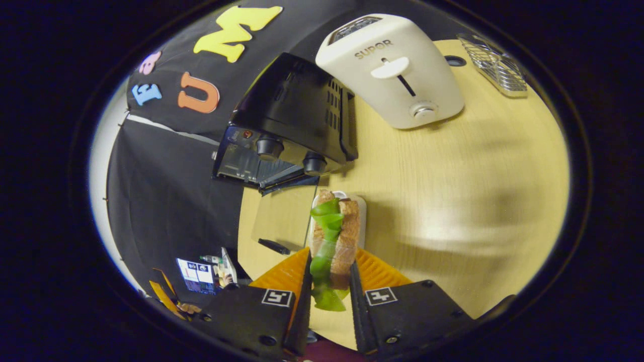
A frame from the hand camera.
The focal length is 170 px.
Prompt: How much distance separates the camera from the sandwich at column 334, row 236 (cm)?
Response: approximately 11.4 cm

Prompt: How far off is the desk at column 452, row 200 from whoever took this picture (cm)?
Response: approximately 13.0 cm

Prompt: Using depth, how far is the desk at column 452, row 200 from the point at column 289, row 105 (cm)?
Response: approximately 22.9 cm

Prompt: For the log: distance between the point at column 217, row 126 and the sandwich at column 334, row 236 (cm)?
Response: approximately 105.6 cm

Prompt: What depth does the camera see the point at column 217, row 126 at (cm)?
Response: approximately 78.7 cm

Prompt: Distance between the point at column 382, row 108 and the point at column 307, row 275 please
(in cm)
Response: approximately 19.2 cm

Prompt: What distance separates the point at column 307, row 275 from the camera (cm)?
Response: approximately 9.1 cm

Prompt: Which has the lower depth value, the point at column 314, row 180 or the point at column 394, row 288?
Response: the point at column 394, row 288

